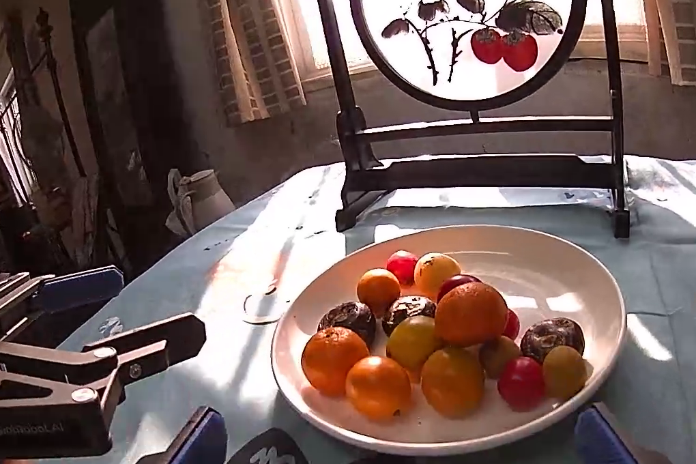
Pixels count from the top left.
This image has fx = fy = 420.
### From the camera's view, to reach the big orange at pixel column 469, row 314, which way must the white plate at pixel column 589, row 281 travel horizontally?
left

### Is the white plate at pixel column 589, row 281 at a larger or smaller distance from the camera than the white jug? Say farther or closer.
closer

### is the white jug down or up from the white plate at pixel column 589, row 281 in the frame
up

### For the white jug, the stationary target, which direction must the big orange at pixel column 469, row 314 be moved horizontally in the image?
left

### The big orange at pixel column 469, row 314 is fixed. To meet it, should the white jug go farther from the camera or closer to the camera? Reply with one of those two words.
closer

